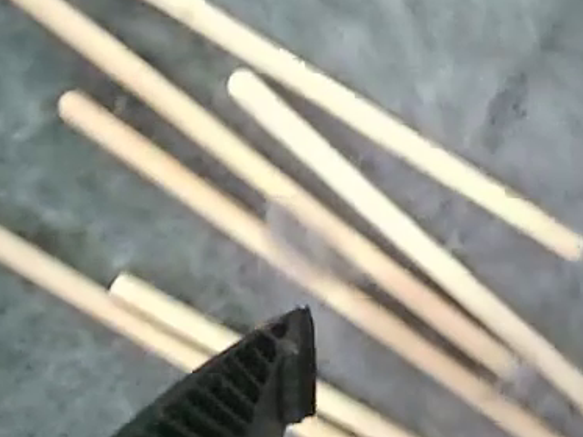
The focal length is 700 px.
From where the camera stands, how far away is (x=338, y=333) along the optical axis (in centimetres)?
15.7

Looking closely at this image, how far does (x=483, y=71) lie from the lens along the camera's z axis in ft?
0.464

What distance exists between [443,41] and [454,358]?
0.228ft

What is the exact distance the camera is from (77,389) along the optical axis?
0.163 m

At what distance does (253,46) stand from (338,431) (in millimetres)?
87

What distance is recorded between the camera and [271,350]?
0.119 m

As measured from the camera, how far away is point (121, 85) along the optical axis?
5.76 inches

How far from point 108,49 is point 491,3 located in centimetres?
7.6

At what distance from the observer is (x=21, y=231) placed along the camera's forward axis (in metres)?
0.154

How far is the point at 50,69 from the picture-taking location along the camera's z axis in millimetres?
147

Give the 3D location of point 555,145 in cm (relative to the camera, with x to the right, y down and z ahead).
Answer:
(5.6, -1.5, 14.4)

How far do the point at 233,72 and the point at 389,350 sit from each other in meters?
0.069

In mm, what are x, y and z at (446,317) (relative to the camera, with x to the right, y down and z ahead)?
(34, 22, 153)

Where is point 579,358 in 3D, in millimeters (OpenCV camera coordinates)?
(66, 32, 156)

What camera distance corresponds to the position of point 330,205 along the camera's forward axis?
5.90 inches

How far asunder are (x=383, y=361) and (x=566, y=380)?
0.043 metres

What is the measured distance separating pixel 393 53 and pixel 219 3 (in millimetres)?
36

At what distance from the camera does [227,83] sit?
14.5cm
